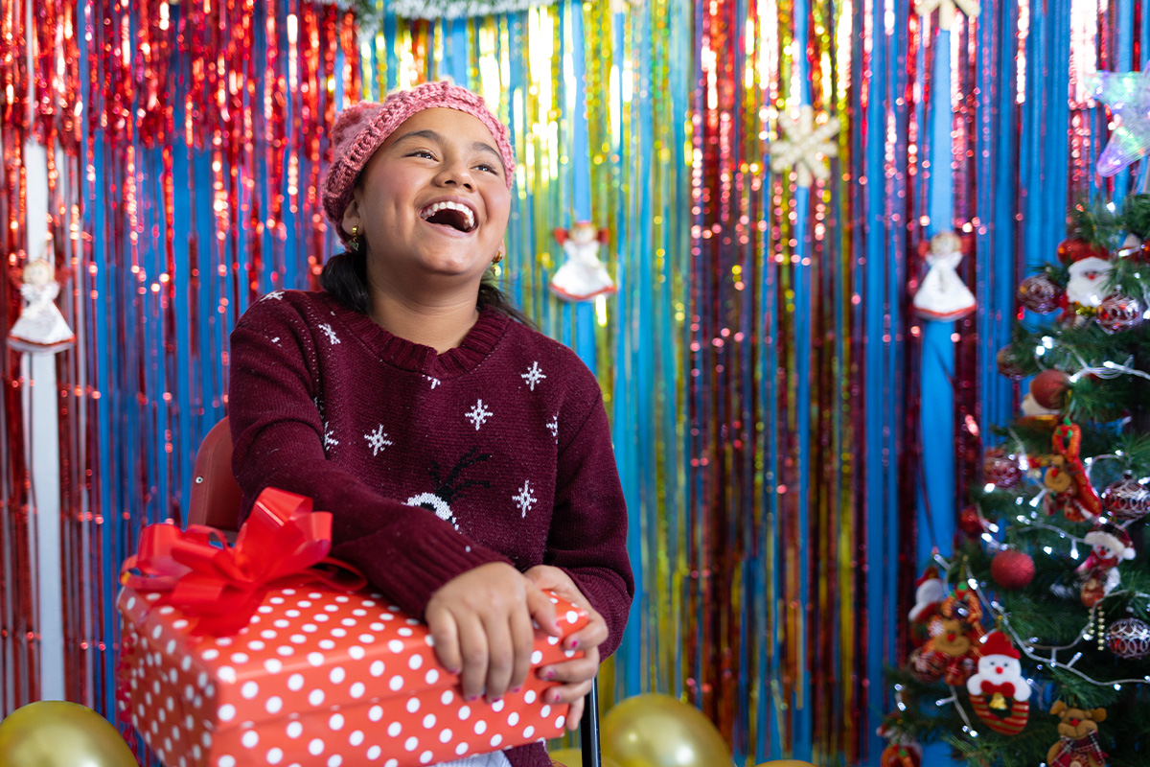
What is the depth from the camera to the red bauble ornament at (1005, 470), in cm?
182.1
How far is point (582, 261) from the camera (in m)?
2.58
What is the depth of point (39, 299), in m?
2.26
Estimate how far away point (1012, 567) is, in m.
1.75
